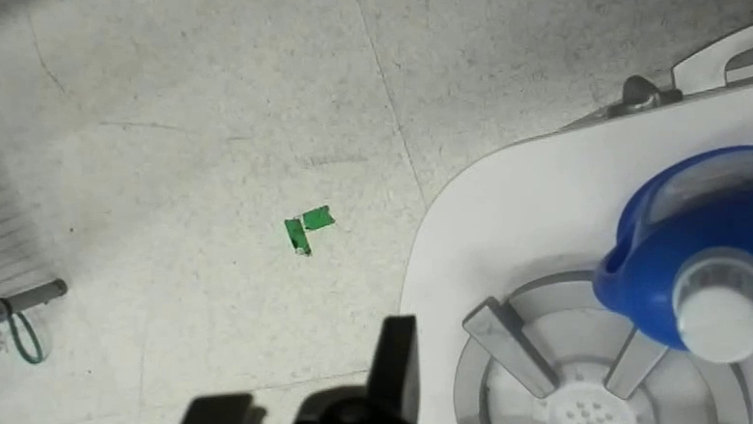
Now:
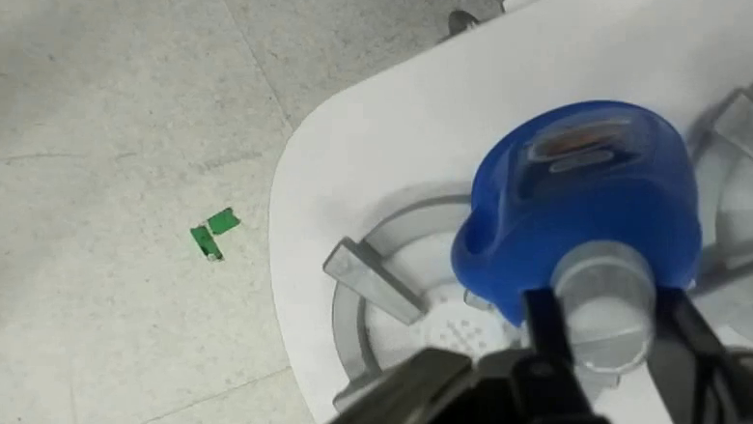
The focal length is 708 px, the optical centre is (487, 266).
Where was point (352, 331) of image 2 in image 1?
[475, 388]
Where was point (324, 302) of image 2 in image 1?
[450, 349]
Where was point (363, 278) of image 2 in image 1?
[501, 343]
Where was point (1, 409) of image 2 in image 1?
[74, 358]
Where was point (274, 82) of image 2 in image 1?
[393, 91]
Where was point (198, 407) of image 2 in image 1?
[260, 392]
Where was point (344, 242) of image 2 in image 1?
[488, 303]
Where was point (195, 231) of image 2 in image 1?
[289, 223]
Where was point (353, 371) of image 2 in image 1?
out of view
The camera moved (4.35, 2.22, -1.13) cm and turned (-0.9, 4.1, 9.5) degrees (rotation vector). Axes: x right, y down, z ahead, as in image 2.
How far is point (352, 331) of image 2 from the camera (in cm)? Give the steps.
Match in image 1: (475, 388)
Lens distortion: small
Without the rotation = (475, 388) rotated by (0.9, -4.1, -9.5) degrees = (444, 381)
Disparity in x = 444 − 352 = 92 px
Pixels from centre = 444 − 487 = -43 px
Depth = (focal length × move right − pixels from centre × move ahead) ÷ disparity = (708 × 4.35 − (-43) × (-1.13)) ÷ 92 = (3079.8 − 48.59) ÷ 92 = 3031.21 ÷ 92 = 32.9 cm
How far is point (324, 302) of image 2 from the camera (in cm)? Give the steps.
Match in image 1: (450, 349)
Lens distortion: small
Without the rotation = (450, 349) rotated by (0.9, -4.1, -9.5) degrees = (413, 347)
Disparity in x = 413 − 324 = 89 px
Pixels from centre = 413 − 487 = -74 px
Depth = (focal length × move right − pixels from centre × move ahead) ÷ disparity = (708 × 4.35 − (-74) × (-1.13)) ÷ 89 = (3079.8 − 83.62) ÷ 89 = 2996.18 ÷ 89 = 33.7 cm
